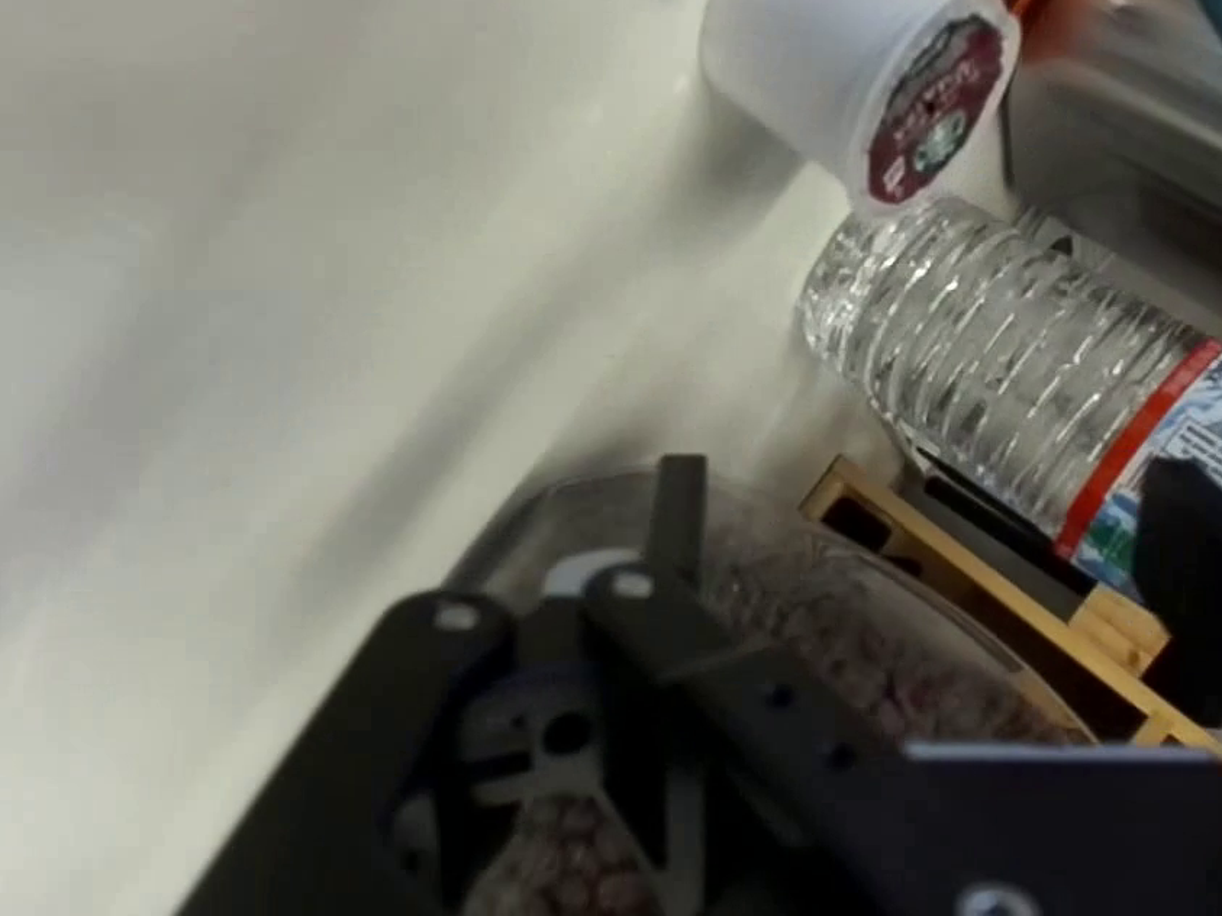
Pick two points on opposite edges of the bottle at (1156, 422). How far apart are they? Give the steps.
True size ≈ 6.9 cm
Endpoints: (1073, 561), (1208, 336)
Size in the image = √((1208 − 1073)² + (561 − 336)²) = 262 px
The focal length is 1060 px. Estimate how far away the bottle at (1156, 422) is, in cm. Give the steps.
Distance = focal length × true size / size in the image = 1060 × 6.9 / 262 = 27.9 cm
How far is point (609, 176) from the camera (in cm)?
22.0
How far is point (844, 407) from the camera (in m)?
0.398
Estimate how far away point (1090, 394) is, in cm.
27.8
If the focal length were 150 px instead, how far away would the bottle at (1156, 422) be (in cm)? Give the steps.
Distance = focal length × true size / size in the image = 150 × 6.9 / 262 = 4.0 cm
